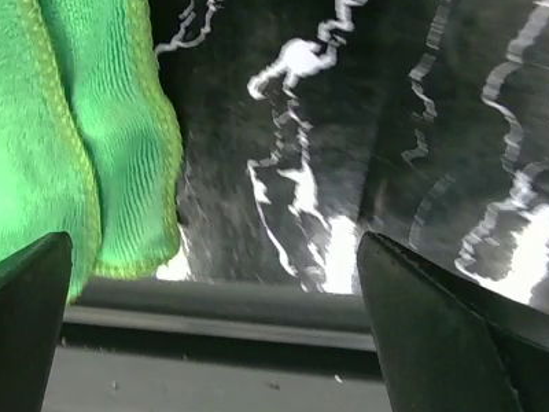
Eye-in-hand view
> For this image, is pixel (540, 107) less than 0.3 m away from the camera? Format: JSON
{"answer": true}
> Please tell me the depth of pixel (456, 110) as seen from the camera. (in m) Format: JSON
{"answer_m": 0.14}
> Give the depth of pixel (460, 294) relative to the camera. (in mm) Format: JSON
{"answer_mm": 103}
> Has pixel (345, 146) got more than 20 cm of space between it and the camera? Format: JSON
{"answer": false}
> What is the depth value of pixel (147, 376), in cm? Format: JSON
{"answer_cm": 22}
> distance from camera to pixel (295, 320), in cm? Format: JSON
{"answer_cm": 19}
